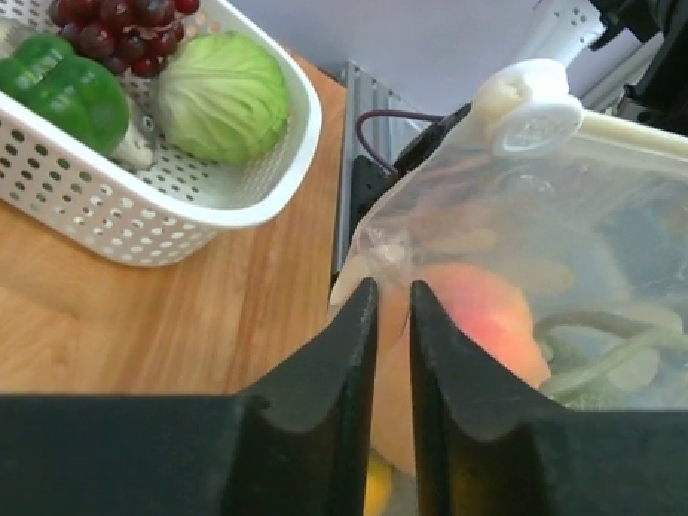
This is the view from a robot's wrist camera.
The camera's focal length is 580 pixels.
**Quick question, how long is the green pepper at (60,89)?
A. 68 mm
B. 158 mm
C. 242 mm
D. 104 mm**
A

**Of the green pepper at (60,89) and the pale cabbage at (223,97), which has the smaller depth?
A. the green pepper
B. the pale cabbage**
A

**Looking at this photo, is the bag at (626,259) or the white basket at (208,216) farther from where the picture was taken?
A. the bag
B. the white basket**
B

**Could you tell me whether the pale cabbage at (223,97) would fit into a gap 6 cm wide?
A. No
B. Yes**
A

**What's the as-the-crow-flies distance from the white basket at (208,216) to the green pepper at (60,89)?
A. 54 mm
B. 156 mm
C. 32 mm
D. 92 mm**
D

